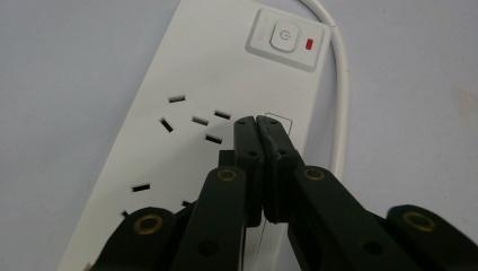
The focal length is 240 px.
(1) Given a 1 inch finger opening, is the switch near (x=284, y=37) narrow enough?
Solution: Yes
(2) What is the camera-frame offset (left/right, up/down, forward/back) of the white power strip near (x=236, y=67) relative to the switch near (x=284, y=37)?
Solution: Left 1.0 inches, down 0.6 inches and back 0.1 inches
